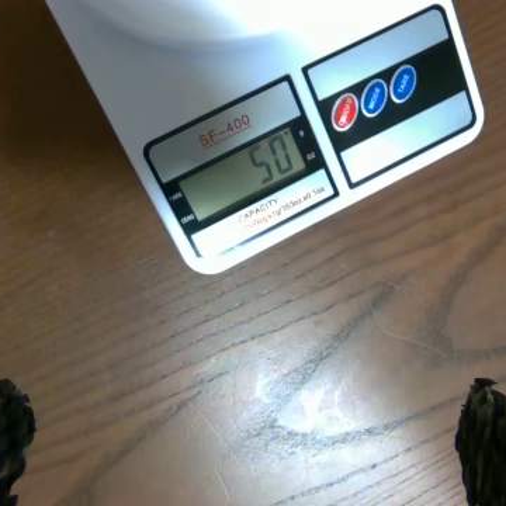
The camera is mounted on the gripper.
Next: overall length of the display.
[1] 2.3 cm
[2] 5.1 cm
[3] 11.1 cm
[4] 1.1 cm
[2]
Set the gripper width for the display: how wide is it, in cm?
1.8 cm
